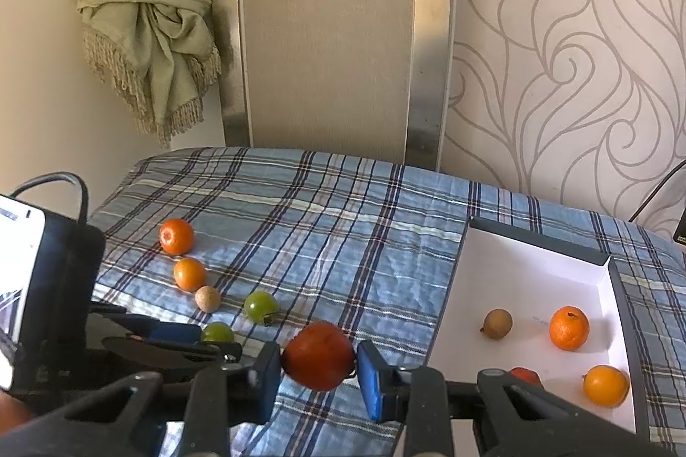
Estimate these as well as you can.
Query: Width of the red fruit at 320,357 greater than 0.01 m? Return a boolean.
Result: true
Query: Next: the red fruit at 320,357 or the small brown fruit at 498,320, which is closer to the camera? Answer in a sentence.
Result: That's the red fruit.
